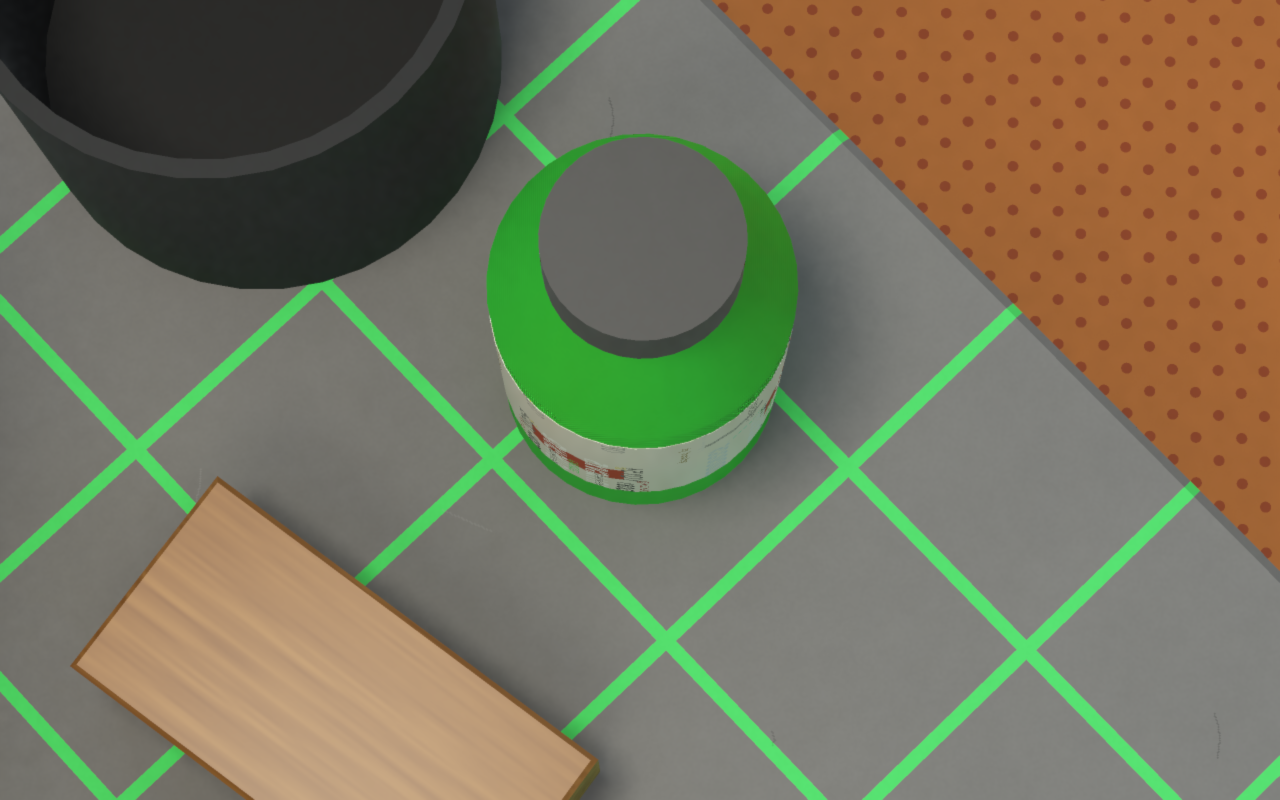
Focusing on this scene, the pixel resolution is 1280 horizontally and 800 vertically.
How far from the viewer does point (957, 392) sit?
20.70 inches

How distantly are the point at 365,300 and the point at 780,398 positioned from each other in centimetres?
7.5

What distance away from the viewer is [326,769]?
482 millimetres

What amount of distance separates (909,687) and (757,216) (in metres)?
0.102

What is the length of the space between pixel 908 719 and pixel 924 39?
36.28 inches

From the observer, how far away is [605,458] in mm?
478

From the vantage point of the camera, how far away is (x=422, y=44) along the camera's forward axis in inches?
18.05

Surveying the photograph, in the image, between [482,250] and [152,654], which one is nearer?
[152,654]

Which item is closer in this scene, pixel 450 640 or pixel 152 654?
pixel 152 654

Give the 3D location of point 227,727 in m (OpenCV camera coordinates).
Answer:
(-0.066, 0.052, 0.483)

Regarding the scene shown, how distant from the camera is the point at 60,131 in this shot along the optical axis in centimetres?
45.6

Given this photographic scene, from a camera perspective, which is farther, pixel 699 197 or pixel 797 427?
pixel 797 427

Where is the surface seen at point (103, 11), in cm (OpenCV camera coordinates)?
(-9.5, -6.9, 53.4)

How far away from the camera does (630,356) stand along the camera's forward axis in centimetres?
44.0

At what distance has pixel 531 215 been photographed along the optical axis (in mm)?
453

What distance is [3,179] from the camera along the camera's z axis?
53.2 centimetres
